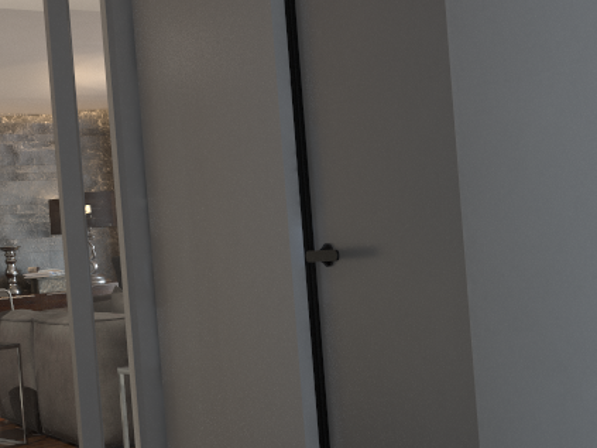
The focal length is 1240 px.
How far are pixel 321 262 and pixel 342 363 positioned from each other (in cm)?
27

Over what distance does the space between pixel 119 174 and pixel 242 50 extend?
0.93 metres

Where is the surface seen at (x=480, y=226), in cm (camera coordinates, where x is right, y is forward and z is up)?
(31, 210, 0)

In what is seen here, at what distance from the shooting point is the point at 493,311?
2.08 metres

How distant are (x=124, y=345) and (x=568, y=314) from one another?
2.50m

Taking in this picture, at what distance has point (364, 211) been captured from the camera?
2.98 m

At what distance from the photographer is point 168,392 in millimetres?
4167

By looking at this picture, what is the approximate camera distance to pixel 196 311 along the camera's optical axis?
388cm

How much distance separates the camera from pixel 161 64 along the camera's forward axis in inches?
158

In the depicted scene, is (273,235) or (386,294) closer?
(386,294)

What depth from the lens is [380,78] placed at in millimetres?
2868

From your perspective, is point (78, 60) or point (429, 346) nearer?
point (429, 346)

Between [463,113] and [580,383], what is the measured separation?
52 centimetres

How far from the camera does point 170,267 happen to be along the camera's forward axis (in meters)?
4.07

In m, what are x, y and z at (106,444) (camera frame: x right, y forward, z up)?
(-0.60, 4.13, -0.70)

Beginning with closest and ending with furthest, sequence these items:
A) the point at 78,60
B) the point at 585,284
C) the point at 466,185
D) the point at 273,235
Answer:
1. the point at 585,284
2. the point at 466,185
3. the point at 273,235
4. the point at 78,60

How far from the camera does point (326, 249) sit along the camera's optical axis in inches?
124

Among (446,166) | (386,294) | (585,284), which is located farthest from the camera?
(386,294)

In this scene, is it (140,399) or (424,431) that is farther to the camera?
(140,399)

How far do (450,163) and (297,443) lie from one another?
102 cm

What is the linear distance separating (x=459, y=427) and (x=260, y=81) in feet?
3.77

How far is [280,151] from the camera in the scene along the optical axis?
128 inches

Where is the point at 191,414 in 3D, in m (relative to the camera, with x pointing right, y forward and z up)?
(-0.33, 3.99, -0.59)
